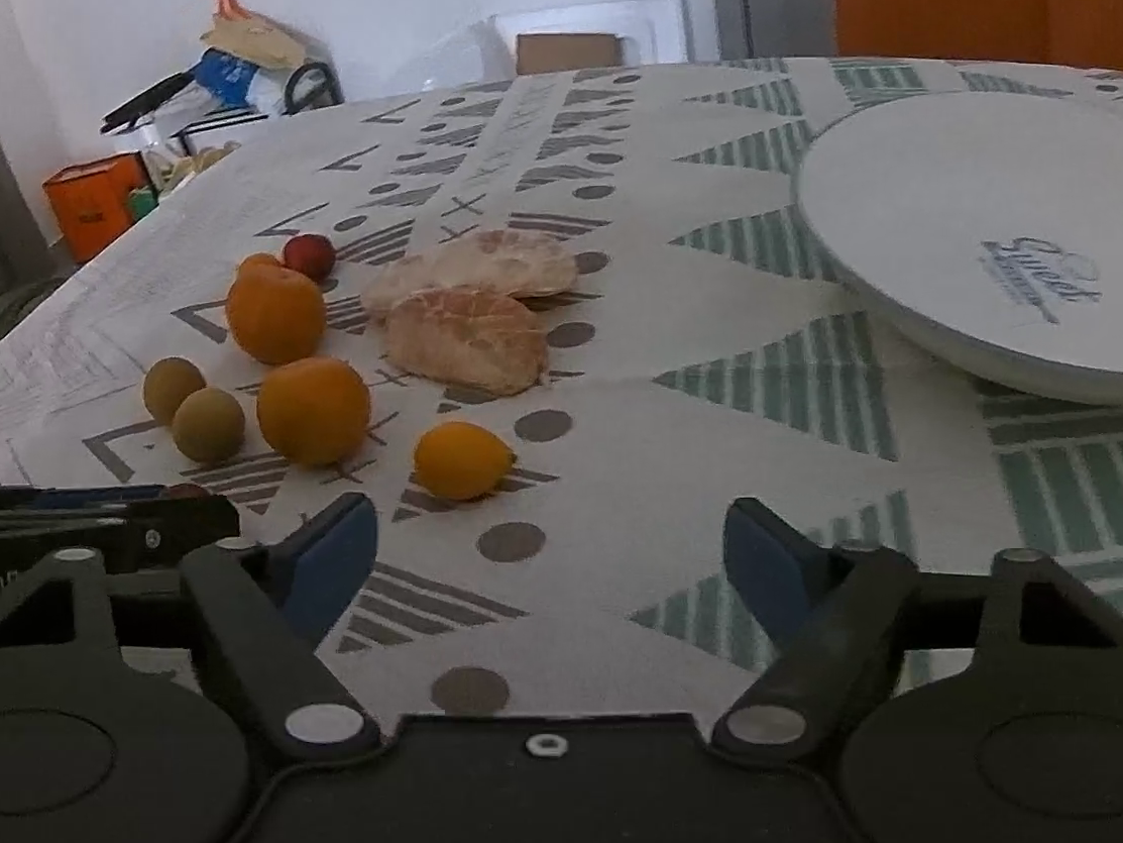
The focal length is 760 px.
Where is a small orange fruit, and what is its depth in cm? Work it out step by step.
Location: (310, 405)
Edge pixels: (313, 357), (313, 465)
Size in the image = 465 − 357 = 108 px
Physical size ≈ 3.5 cm
Depth = focal length × physical size / size in the image = 760 × 3.5 / 108 = 24.6 cm
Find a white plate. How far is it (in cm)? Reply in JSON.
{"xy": [1060, 249], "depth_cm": 25.1}
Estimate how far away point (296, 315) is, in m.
0.285
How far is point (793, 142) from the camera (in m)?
0.366
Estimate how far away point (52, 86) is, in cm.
213.9
